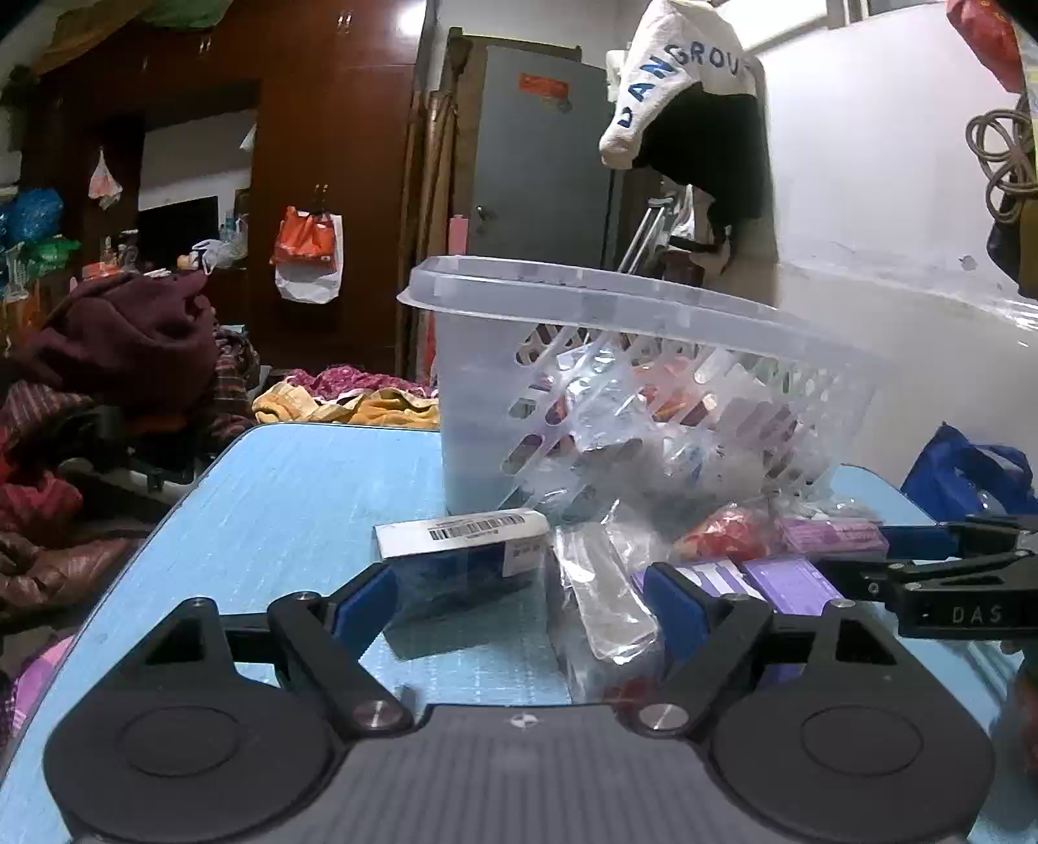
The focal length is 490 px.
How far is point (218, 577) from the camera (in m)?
0.185
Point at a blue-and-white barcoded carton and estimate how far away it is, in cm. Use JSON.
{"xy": [452, 563], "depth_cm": 18.2}
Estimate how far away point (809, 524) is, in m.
0.215
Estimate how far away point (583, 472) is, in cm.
23.0
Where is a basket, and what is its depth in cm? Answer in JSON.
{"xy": [589, 391], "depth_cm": 20.8}
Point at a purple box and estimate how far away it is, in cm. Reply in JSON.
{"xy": [795, 587], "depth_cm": 16.6}
